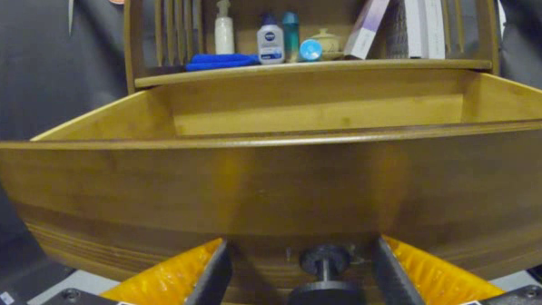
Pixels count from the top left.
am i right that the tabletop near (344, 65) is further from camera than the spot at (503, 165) Yes.
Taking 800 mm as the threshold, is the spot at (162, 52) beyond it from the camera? No.
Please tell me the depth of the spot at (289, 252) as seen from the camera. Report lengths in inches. Around 6.2 in.
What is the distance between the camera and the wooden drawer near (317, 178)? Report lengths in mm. Around 135 mm.
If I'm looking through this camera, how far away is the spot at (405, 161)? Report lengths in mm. Around 126 mm.
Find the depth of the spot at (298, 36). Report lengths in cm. Around 63.6 cm.
